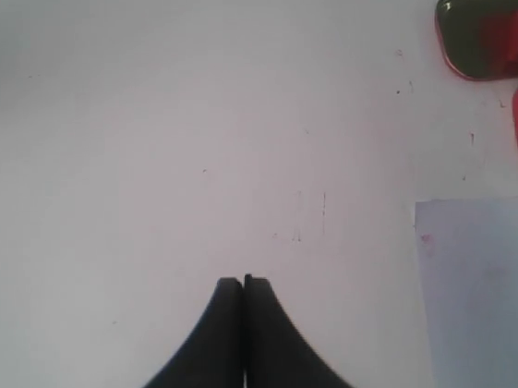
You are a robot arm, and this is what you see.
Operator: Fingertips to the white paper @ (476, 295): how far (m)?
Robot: about 0.279 metres
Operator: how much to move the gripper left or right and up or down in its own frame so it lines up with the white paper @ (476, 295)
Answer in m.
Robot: 0.174 metres right, 0.117 metres down
